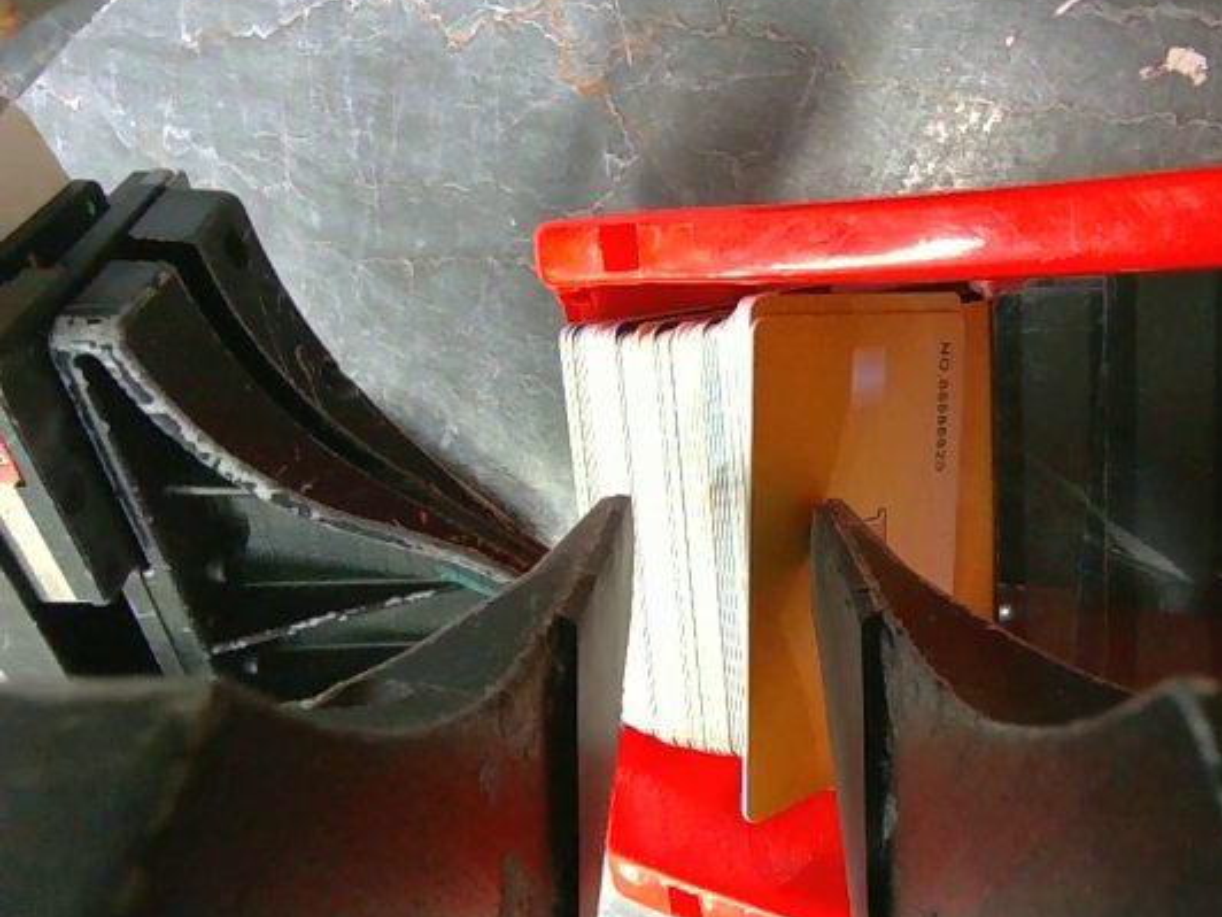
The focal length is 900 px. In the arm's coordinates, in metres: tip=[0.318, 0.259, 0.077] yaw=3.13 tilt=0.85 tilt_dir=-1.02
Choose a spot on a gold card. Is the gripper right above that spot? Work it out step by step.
Gold card: at (855, 389)
Spot straight below the gripper: (728, 511)
Gap right in the image: about 0.016 m
Gap up in the image: about 0.020 m
Image right, in the arm's axes = (cos(yaw), sin(yaw)) = (cos(3.13), sin(3.13)) = (-1.000, 0.012)
Image up, in the arm's axes = (-sin(yaw), cos(yaw)) = (-0.012, -1.000)
Move = gap right * image right + gap up * image up = 0.016 * (-1.000, 0.012) + 0.020 * (-0.012, -1.000) = (-0.016, -0.020) m
New position = tip + move = (0.318, 0.259) + (-0.016, -0.020) = (0.302, 0.239) m
Length of the move = sqrt((-0.016)^2 + (-0.020)^2) = 0.026 m
Lined up (within 0.02 m)? 0.026 >= 0.02, so no
